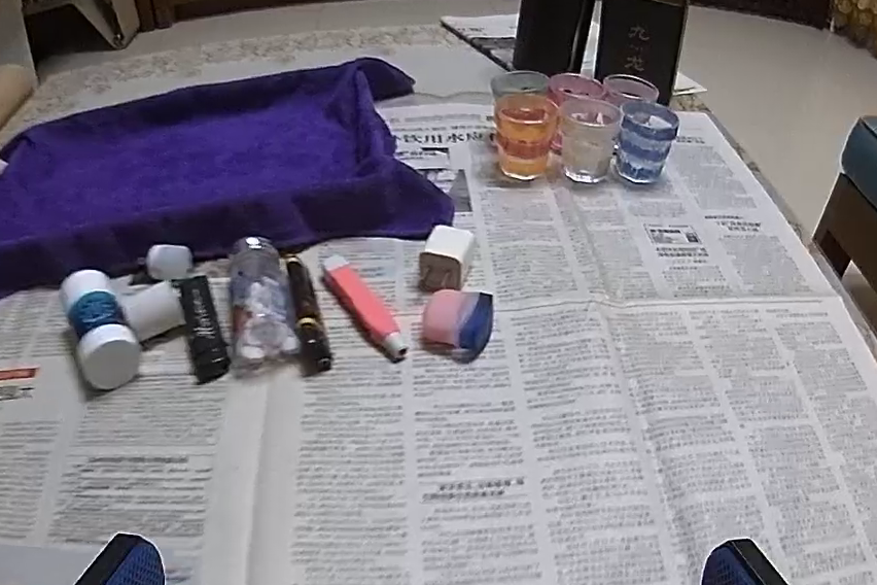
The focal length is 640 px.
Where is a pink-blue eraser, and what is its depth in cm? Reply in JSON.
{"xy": [458, 322], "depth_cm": 33.1}
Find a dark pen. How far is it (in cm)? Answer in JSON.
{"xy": [309, 317], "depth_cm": 33.1}
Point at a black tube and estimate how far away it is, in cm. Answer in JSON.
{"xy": [206, 328], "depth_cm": 33.9}
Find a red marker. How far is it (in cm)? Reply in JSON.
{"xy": [365, 307], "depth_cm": 34.9}
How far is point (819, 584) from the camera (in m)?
0.245
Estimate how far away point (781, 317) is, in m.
0.360
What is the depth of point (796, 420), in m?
0.307
